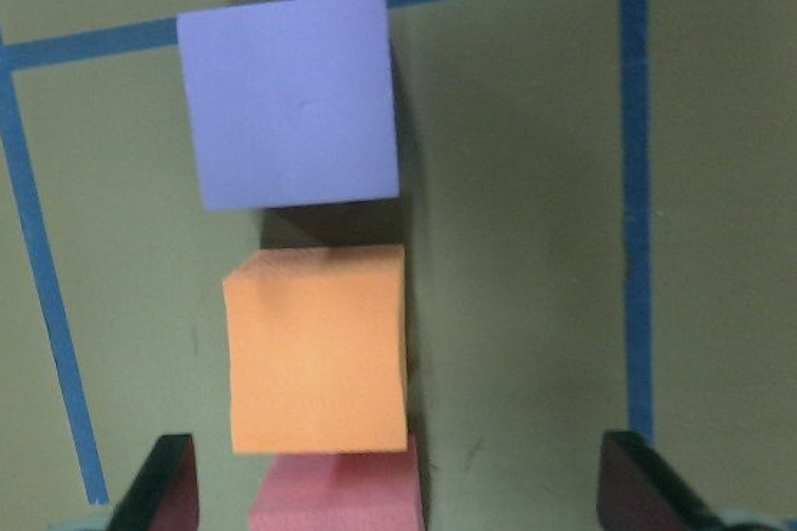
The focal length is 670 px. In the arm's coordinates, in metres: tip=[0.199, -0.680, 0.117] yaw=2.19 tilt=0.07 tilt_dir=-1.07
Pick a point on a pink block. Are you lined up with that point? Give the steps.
Pink block: at (335, 521)
Going straight down, the gripper lands at: (401, 366)
Error right in the picture: about -0.024 m
Error up in the picture: about -0.059 m
Picture right, in the arm's axes = (cos(yaw), sin(yaw)) = (cos(2.19), sin(2.19)) = (-0.580, 0.814)
Picture up, in the arm's axes = (-sin(yaw), cos(yaw)) = (-0.814, -0.580)
Move = error right * picture right + error up * picture up = -0.024 * (-0.580, 0.814) + (-0.059) * (-0.814, -0.580) = (0.062, 0.015) m
Target = tip + move = (0.199, -0.680) + (0.062, 0.015) = (0.261, -0.665) m
Distance to move = sqrt(0.062^2 + 0.015^2) = 0.064 m
Lined up (within 0.02 m)? 0.064 >= 0.02, so no
